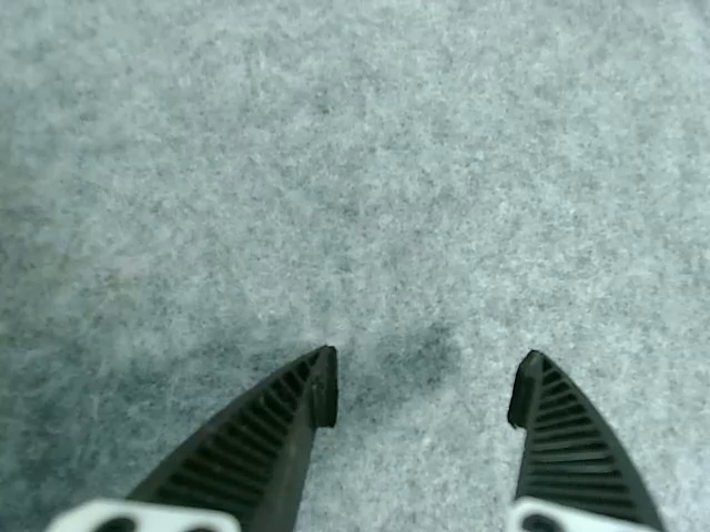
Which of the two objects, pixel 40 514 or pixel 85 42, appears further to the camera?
pixel 85 42

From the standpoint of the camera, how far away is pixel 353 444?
134 millimetres

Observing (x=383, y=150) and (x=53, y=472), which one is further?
(x=383, y=150)

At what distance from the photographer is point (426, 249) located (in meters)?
0.151

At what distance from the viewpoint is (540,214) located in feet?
0.530

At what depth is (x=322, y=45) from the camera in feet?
0.536

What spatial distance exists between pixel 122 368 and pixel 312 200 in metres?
0.068

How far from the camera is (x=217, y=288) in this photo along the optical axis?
0.138m

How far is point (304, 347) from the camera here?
0.454ft

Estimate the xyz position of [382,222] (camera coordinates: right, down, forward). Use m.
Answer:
(0.004, -0.013, 0.151)

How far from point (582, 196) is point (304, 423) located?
12.1cm

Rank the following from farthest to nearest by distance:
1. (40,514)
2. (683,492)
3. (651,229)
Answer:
1. (651,229)
2. (683,492)
3. (40,514)

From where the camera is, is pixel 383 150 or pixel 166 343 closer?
pixel 166 343

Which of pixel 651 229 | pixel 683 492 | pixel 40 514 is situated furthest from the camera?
pixel 651 229

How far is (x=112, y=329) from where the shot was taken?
0.131 metres

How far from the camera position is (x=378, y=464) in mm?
134

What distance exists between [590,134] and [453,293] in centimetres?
7.8

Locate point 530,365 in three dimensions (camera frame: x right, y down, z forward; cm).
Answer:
(3.8, 2.3, 11.6)

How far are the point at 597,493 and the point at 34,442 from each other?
0.410 feet

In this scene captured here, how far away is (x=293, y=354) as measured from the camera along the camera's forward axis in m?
0.137

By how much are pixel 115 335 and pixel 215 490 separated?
0.230ft

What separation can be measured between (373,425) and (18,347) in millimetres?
93

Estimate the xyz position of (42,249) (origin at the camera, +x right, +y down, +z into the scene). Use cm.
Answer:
(-8.6, -0.4, 13.3)
